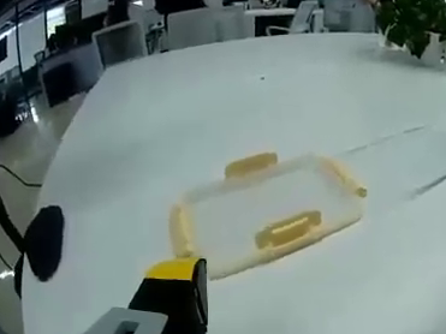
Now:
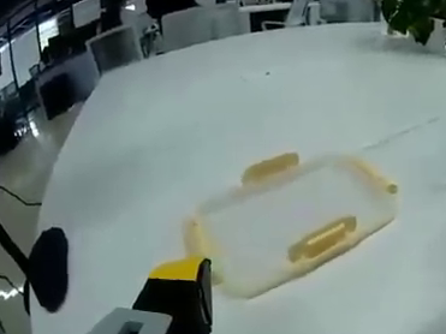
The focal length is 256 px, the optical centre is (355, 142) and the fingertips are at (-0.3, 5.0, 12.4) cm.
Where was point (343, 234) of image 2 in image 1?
[307, 227]
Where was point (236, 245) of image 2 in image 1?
[214, 232]
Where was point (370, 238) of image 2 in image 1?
[337, 234]
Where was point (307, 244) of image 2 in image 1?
[272, 233]
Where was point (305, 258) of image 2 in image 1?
[272, 246]
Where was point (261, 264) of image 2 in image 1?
[234, 250]
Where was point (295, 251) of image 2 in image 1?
[261, 239]
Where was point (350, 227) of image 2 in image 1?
[314, 221]
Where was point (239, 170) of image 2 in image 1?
[224, 165]
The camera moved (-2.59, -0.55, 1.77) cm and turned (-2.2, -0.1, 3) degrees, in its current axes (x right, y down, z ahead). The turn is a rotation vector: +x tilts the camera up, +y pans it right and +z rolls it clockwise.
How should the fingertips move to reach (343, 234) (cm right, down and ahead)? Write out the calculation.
In image 1: (307, 227)
Lens distortion: small
Without the rotation = (307, 227) rotated by (2.2, 0.1, -3) degrees = (312, 219)
Parallax in x = 312 − 343 = -31 px
Pixels from centre = 312 − 355 = -43 px
Depth = (focal length × move right − pixels from centre × move ahead) / parallax = (256 × (-2.59) − (-43) × 1.77) / (-31) = (-663.04 − (-76.11)) / (-31) = -586.93 / (-31) = 18.9 cm
Right of the camera ≈ -1.0 cm
Down from the camera ≈ 7.1 cm
Offset = (right, down, depth) − fingertips = (-1.0, 7.1, 18.9) − (-0.3, 5.0, 12.4) = (-0.7, 2.1, 6.5) cm
Is that point where the fingertips would close? no
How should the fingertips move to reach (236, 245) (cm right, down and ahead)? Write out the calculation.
In image 1: (214, 232)
Lens distortion: too large to triangulate
Estimated depth ≈ 18.7 cm
Right of the camera ≈ -10.1 cm
Down from the camera ≈ 8.7 cm
Offset = (right, down, depth) − fingertips = (-10.1, 8.7, 18.7) − (-0.3, 5.0, 12.4) = (-9.8, 3.7, 6.3) cm
Is that point where the fingertips would close? no
